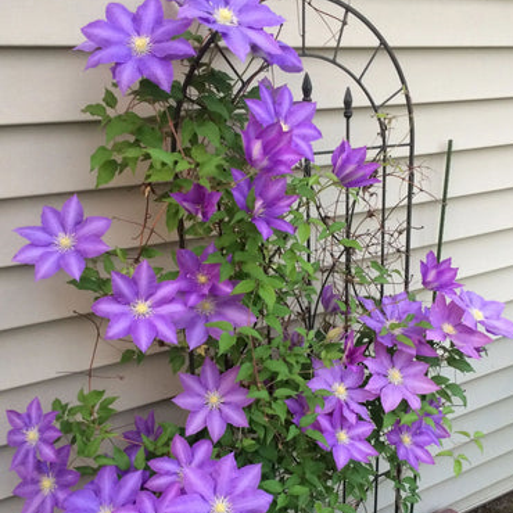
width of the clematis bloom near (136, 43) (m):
0.14
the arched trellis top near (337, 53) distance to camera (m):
1.54
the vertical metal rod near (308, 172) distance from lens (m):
1.49
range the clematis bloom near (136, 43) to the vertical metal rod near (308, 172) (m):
0.37
